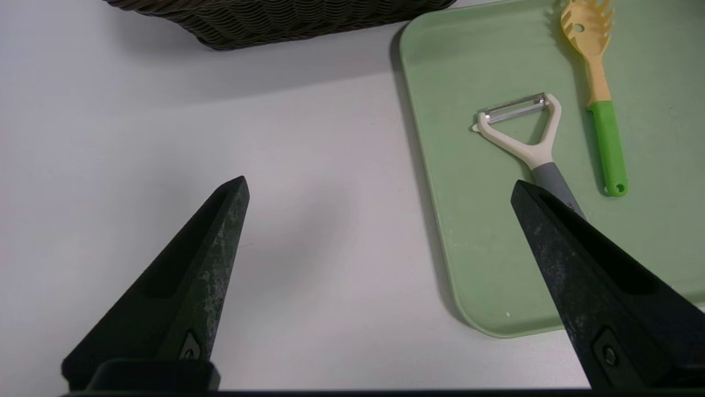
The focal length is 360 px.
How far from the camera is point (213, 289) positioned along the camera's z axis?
0.295 ft

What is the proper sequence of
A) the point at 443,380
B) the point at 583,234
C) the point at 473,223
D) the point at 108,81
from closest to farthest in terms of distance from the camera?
the point at 583,234, the point at 443,380, the point at 473,223, the point at 108,81

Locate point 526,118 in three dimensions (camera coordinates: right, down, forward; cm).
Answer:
(14.3, -6.7, 28.9)

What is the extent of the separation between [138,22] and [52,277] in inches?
9.37

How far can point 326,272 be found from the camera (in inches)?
10.58

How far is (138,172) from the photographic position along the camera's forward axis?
29.5cm

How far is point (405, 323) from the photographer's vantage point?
257mm

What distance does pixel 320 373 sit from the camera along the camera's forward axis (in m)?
0.252

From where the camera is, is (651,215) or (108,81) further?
(108,81)

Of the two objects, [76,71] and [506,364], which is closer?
[506,364]

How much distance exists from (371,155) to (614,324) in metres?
0.228

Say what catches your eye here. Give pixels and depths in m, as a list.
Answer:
- peeler (526, 137): 0.285 m

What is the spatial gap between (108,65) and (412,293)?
0.336 metres

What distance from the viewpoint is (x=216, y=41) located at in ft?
0.974

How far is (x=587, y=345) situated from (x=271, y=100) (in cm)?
28.3

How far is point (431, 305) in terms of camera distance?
0.259 m

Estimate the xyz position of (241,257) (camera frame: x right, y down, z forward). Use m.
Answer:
(-0.085, 0.044, 0.274)

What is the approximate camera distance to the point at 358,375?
0.250 m
